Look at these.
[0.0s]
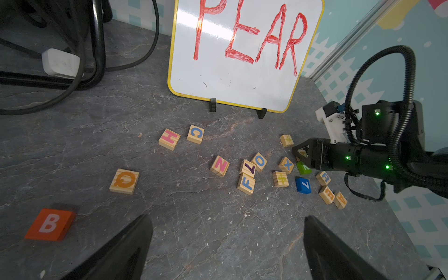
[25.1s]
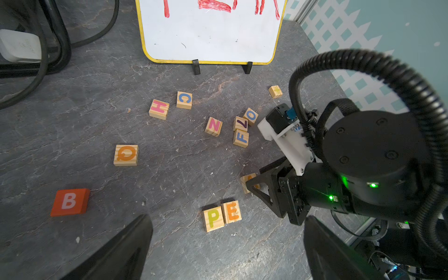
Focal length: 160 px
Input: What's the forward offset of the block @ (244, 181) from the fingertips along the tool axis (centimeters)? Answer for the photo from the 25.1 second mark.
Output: 17.6 cm
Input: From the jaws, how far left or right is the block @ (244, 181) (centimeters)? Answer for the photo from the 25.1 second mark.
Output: 3.7 cm to the right
